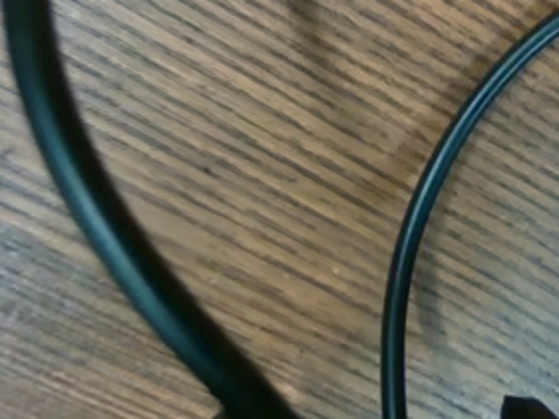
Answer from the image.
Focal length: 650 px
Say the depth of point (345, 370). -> around 11.4 centimeters
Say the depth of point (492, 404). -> around 11.4 centimeters
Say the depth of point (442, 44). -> around 9.4 centimeters
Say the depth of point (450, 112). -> around 9.7 centimeters
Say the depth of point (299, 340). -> around 11.3 centimeters
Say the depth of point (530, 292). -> around 10.6 centimeters
